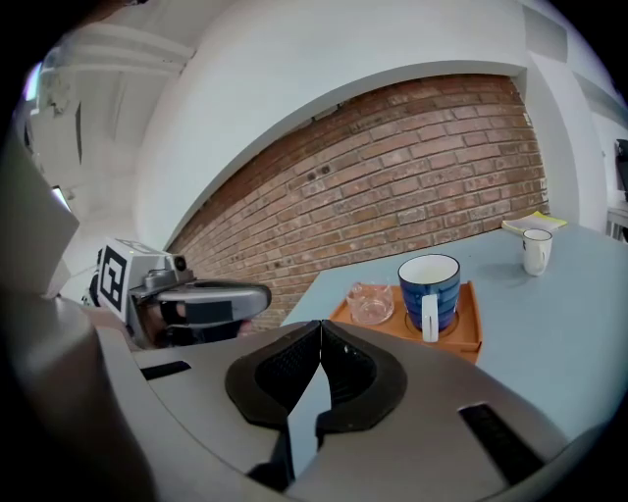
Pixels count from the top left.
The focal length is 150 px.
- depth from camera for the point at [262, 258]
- 34.6 inches
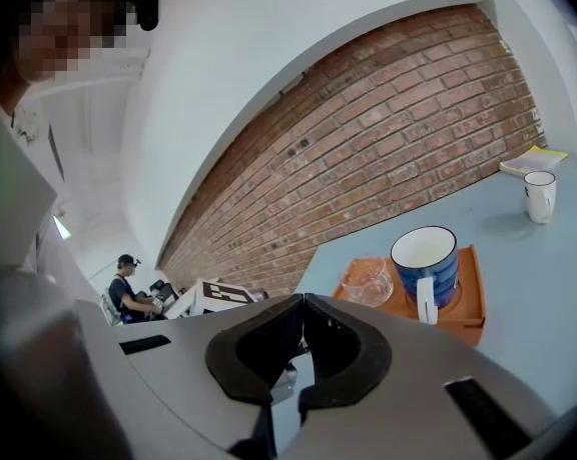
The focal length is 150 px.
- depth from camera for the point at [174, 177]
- 33.7 inches
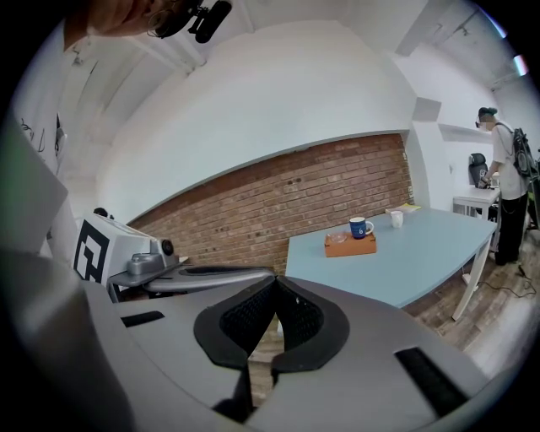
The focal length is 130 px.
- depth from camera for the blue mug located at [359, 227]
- 20.3 inches
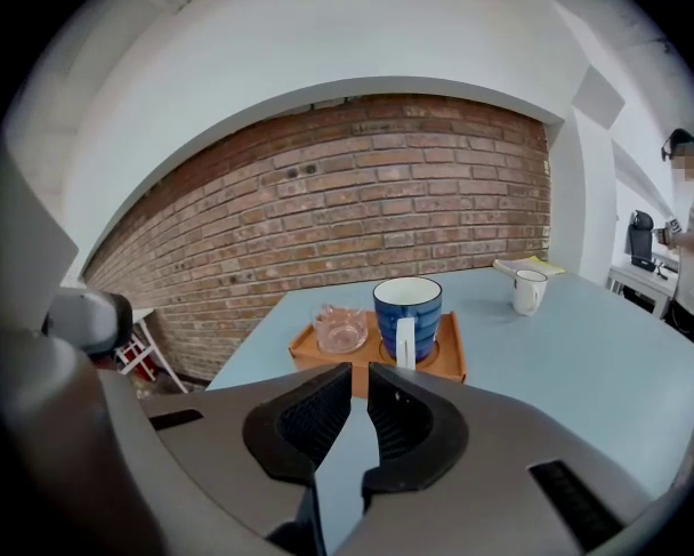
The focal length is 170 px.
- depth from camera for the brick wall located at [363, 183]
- 21.5 inches
